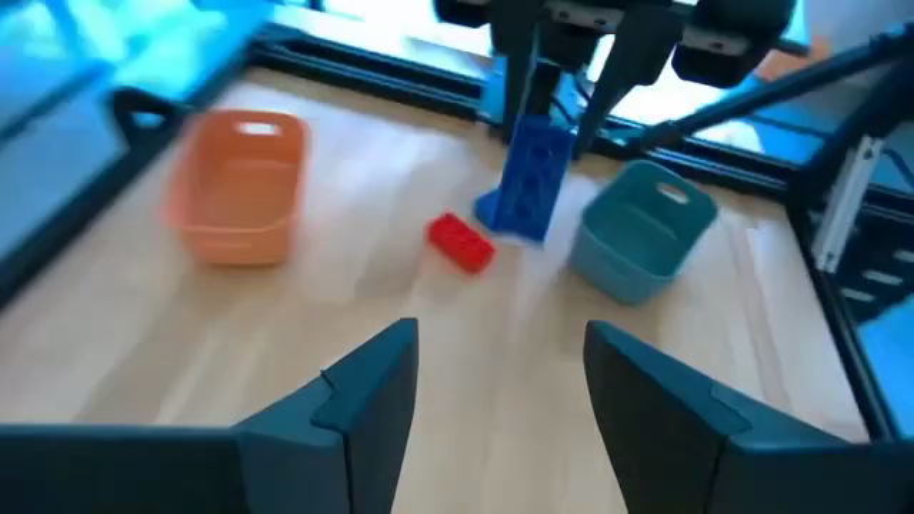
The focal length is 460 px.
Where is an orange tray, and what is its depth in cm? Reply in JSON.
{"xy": [233, 207], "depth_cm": 44.6}
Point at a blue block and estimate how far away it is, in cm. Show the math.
Location: (511, 209)
Opposite edges: (506, 232), (543, 117)
Apparent size = sqrt((543 - 506)^2 + (232 - 117)^2) = 121 px
Actual size: about 6.6 cm
Depth = focal length * actual size / apparent size = 460 * 6.6 / 121 = 25.1 cm
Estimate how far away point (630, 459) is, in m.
0.083
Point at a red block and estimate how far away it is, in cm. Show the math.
Location: (454, 237)
Opposite edges: (435, 222), (488, 265)
Apparent size = sqrt((488 - 435)^2 + (265 - 222)^2) = 68 px
Actual size: about 6.6 cm
Depth = focal length * actual size / apparent size = 460 * 6.6 / 68 = 44.6 cm
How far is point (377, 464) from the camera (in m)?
0.072
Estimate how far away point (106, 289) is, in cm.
37.5
